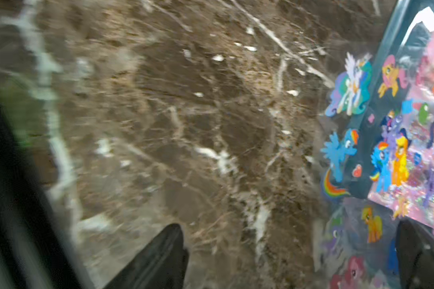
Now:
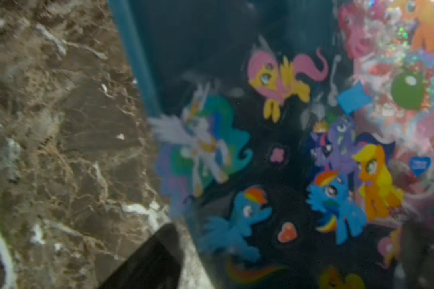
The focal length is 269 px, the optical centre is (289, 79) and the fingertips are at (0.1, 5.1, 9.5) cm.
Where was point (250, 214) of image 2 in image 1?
[348, 146]
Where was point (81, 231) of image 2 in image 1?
[152, 157]
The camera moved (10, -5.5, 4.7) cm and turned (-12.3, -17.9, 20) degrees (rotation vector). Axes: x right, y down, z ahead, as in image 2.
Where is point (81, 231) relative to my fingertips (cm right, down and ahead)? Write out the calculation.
Match in image 1: (152, 157)
Lens distortion: small
Without the rotation = (152, 157) rotated by (12.3, 17.9, -20) degrees = (269, 117)
Shift in x = 269 - 81 = 188 px
Pixels from centre = 269 - 289 = -20 px
Depth = (focal length * move right - pixels from centre * move ahead) / shift = (269 * 10 - (-20) * 4.7) / 188 = (2690 - (-94)) / 188 = 2784 / 188 = 14.8 cm
Right of the camera ~ -11.5 cm
Down from the camera ~ 7.8 cm
Offset = (right, down, depth) - fingertips = (-11.5, 7.8, 14.8) - (0.1, 5.1, 9.5) = (-11.6, 2.7, 5.3) cm
Between the fingers? no
